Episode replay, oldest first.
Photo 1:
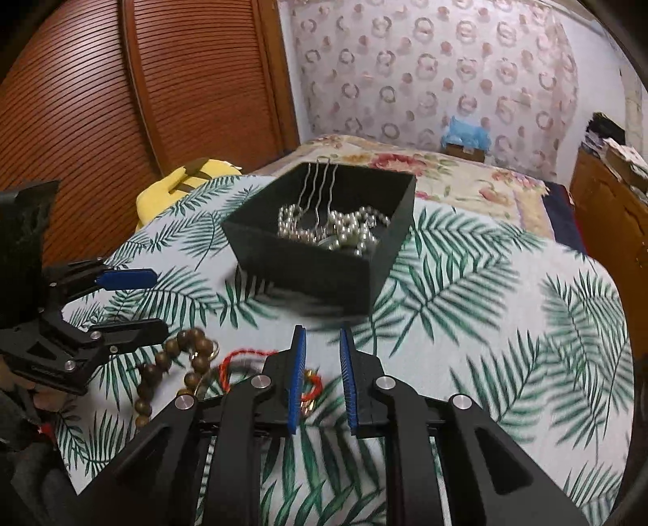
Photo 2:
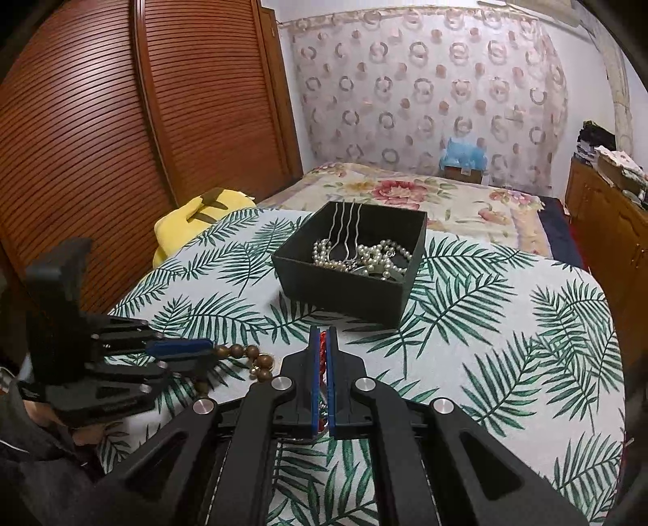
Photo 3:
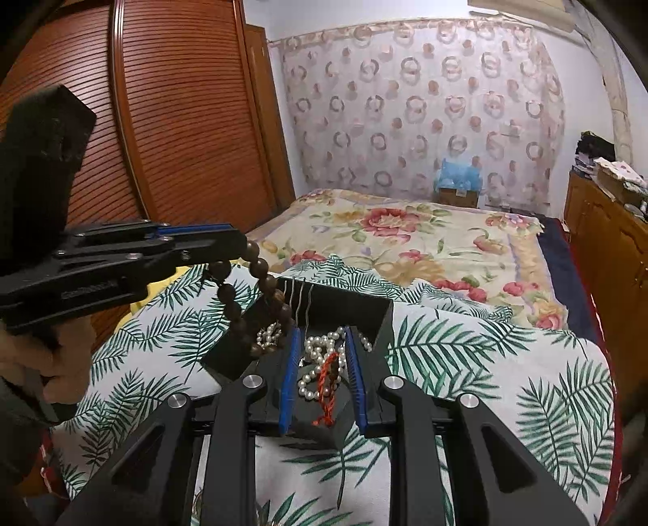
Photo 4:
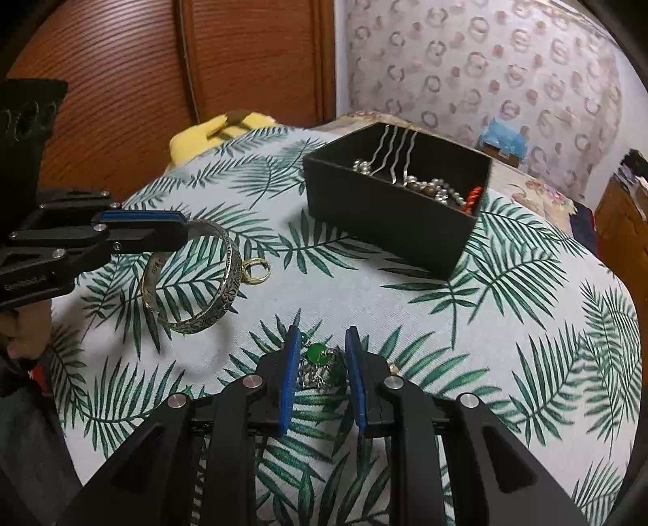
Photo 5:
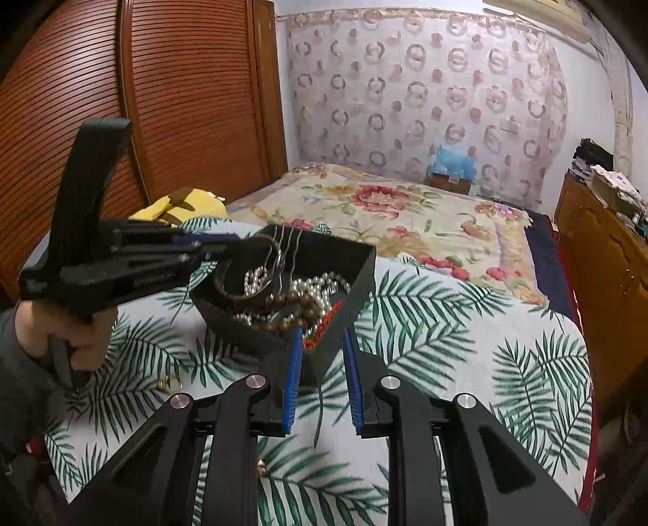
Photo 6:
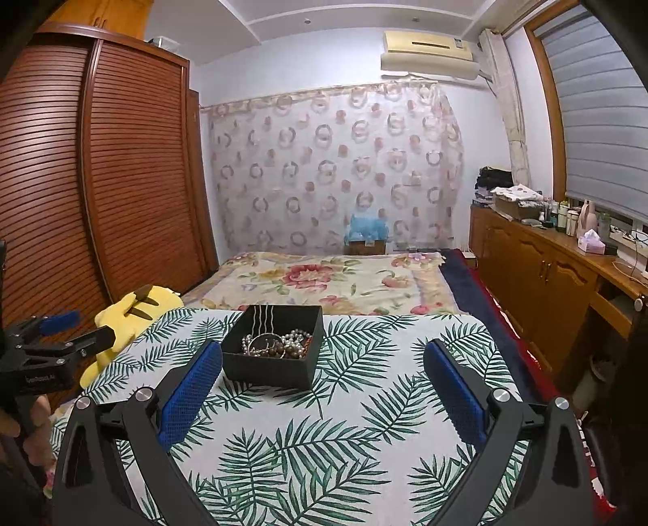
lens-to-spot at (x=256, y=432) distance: 244 mm
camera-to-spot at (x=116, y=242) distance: 764 mm
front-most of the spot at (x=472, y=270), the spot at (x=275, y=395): the spot at (x=275, y=395)
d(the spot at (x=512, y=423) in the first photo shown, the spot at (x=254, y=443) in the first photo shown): 151 mm
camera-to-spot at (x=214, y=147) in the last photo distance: 2040 mm
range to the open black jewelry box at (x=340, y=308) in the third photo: 242 mm
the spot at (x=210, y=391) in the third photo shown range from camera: 220 mm
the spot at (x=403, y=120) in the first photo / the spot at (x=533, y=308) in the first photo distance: 2010 mm
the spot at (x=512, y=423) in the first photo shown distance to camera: 99 mm
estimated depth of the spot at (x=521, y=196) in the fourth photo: 766 mm
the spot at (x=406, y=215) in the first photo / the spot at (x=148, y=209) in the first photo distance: 620 mm
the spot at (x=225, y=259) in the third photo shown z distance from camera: 136 mm
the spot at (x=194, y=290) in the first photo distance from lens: 219 mm
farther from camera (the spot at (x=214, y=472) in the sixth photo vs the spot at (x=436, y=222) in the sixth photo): the spot at (x=436, y=222) in the sixth photo
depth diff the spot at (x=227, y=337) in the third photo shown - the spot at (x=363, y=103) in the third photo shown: -1414 mm
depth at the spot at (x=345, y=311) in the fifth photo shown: 193 mm
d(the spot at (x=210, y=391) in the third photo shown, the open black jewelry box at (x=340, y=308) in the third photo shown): 163 mm
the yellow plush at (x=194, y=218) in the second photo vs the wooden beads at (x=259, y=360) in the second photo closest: the wooden beads
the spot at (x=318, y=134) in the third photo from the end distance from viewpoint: 347 mm
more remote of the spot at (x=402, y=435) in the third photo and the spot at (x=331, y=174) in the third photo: the spot at (x=331, y=174) in the third photo
